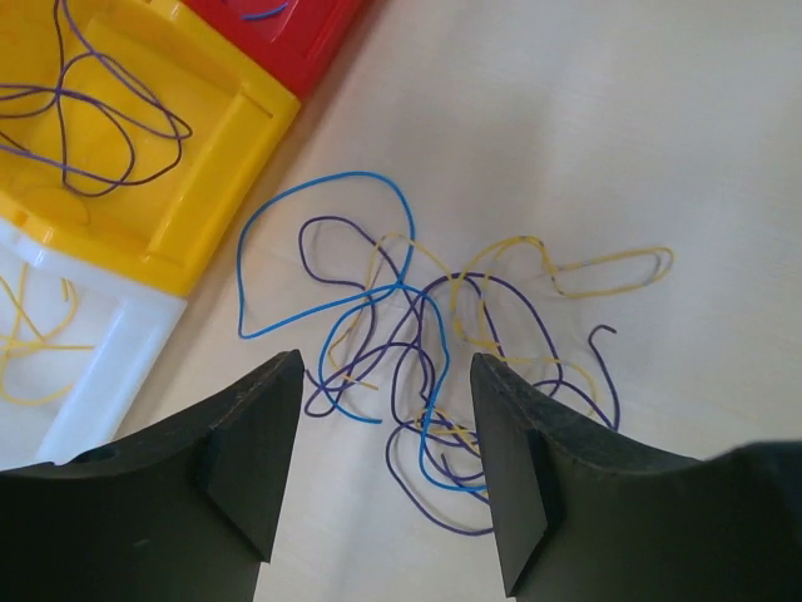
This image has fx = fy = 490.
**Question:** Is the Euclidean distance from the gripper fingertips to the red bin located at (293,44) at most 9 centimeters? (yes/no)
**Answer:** no

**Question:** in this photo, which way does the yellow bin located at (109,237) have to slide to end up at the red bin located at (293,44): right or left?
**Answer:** right

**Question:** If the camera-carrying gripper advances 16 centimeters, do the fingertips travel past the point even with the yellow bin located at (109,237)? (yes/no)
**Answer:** yes

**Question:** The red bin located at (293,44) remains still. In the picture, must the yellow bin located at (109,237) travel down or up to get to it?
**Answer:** up

